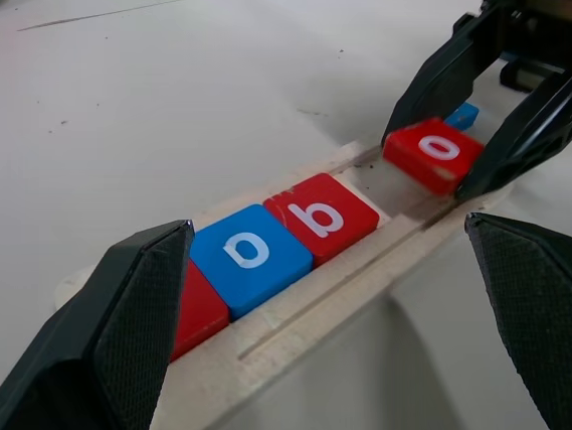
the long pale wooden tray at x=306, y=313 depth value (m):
0.120
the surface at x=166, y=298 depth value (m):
0.085
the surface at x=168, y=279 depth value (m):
0.086
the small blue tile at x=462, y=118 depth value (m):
0.190
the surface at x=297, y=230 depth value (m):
0.132
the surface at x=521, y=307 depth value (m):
0.078
